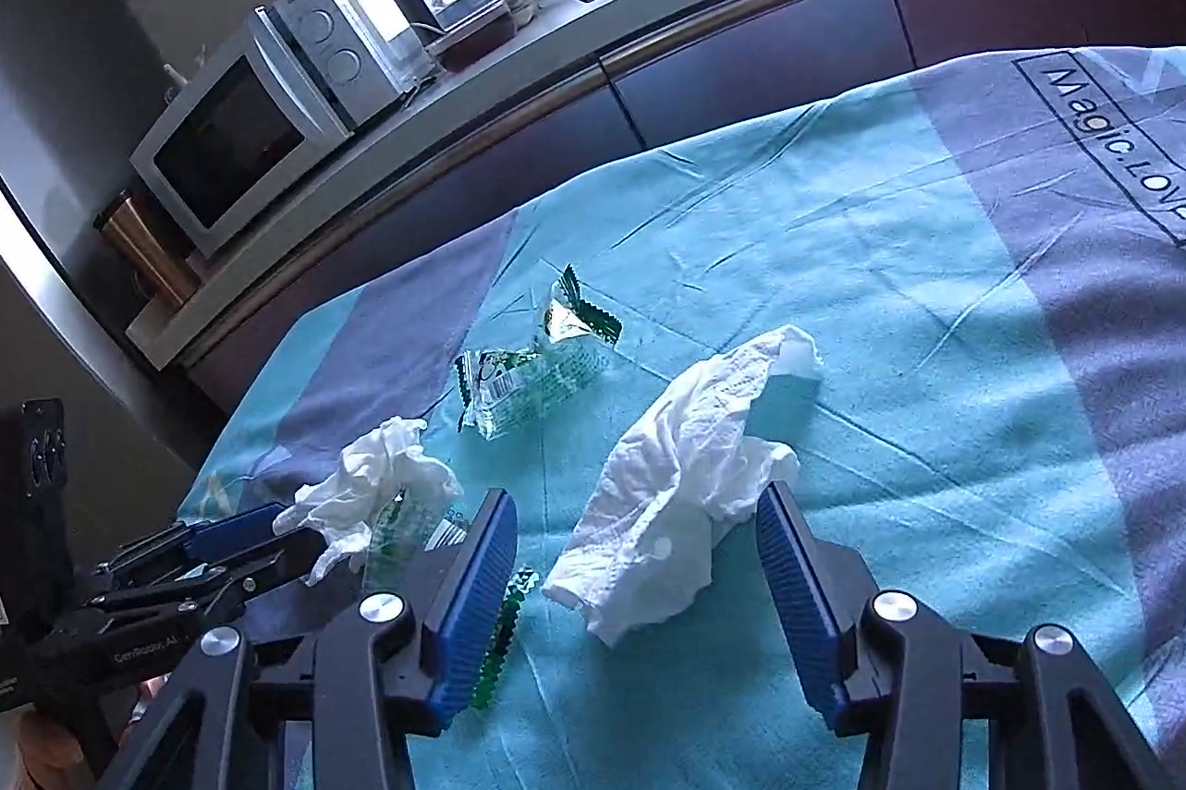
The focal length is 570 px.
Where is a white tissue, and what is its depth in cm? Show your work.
Pixel: (686, 473)
Endpoints: (630, 426), (743, 520)
Size in the image = sqrt((743 - 630)**2 + (520 - 426)**2) = 147 px
Physical size ~ 3.5 cm
Depth = focal length * physical size / size in the image = 570 * 3.5 / 147 = 13.6 cm
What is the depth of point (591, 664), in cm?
13.8
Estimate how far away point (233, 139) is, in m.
0.64
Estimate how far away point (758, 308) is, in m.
0.21
